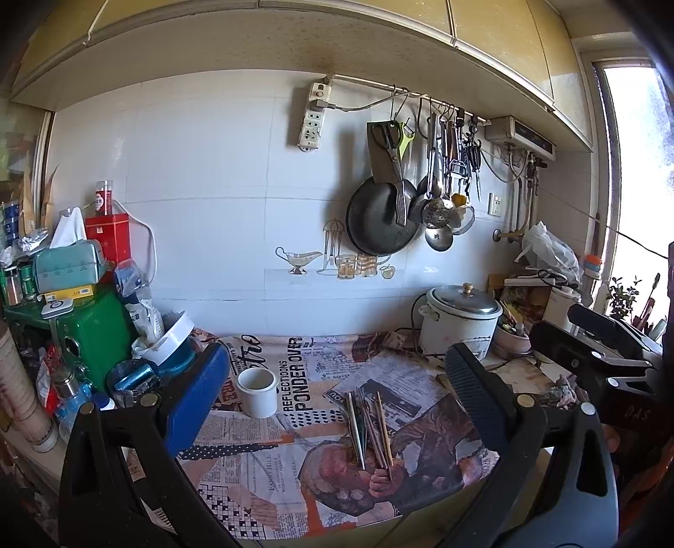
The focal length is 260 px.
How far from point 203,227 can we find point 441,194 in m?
0.682

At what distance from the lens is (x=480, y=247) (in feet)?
2.949

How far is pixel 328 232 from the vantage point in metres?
0.735

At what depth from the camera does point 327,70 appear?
0.568 m

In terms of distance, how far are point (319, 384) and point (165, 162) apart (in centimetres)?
74.8

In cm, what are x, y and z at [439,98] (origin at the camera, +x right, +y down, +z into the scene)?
(32.9, -55.8, 65.3)

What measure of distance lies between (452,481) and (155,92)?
1.212 metres

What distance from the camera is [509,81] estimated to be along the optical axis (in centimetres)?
41.3

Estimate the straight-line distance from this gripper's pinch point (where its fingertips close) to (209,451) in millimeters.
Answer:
485

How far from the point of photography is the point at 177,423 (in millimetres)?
63

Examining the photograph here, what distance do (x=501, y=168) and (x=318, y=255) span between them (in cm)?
80.5

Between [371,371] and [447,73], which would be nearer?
[447,73]

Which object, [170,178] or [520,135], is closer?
[170,178]

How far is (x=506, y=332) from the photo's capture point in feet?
2.394

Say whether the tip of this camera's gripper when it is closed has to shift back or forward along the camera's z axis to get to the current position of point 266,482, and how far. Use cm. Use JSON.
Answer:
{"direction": "forward", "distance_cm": 21.2}

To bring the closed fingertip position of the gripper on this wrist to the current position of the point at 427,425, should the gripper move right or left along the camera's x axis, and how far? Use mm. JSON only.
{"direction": "right", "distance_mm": 213}

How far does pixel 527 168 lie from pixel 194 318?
132.1 cm

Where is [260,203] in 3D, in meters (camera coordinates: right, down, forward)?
(-0.210, -0.185, 0.664)

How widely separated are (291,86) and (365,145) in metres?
0.281

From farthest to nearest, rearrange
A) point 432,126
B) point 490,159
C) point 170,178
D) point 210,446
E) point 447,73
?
1. point 490,159
2. point 432,126
3. point 170,178
4. point 447,73
5. point 210,446

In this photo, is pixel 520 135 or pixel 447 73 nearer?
pixel 447 73

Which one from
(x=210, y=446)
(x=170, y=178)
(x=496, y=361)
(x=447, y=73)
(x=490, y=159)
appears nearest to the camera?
(x=210, y=446)

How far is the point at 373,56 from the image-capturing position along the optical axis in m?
0.472

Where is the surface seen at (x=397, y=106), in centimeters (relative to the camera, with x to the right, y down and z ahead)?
(18.4, -51.1, 67.0)

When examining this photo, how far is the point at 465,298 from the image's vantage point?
718mm

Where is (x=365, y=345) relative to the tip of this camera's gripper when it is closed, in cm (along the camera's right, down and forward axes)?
(9.2, 21.4, 71.7)

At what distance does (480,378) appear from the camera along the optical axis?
8.2cm
